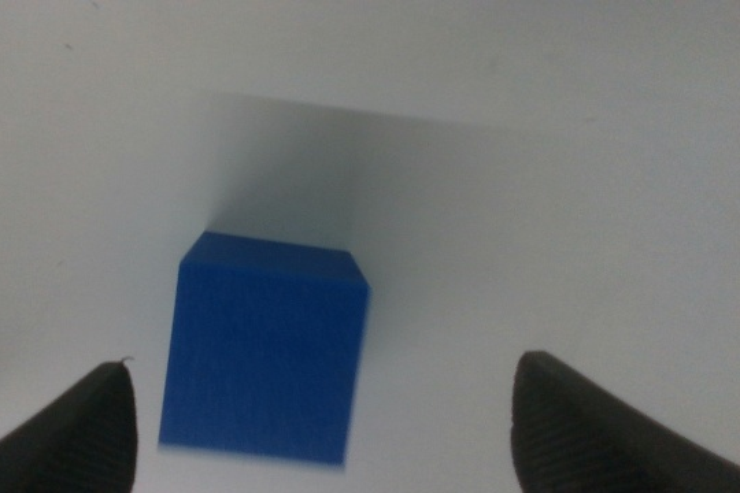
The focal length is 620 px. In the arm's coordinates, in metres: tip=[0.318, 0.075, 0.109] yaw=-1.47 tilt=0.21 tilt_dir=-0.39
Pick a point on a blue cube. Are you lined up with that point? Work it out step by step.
Blue cube: pixel (267, 348)
Spot straight below the gripper: (298, 330)
Offset right in the picture ≈ -0.008 m
Offset up in the picture ≈ -0.004 m
Picture right, in the arm's axes = (cos(yaw), sin(yaw)) = (cos(-1.47), sin(-1.47)) = (0.101, -0.995)
Picture up, in the arm's axes = (-sin(yaw), cos(yaw)) = (0.995, 0.101)
Move = offset right * picture right + offset up * picture up = -0.008 * (0.101, -0.995) + (-0.004) * (0.995, 0.101) = (-0.005, 0.008) m
New position = tip + move = (0.318, 0.075) + (-0.005, 0.008) = (0.313, 0.083) m
Length of the move = sqrt((-0.005)^2 + 0.008^2) = 0.009 m
Lined up (within 0.02 m)? 0.009 < 0.02, so yes
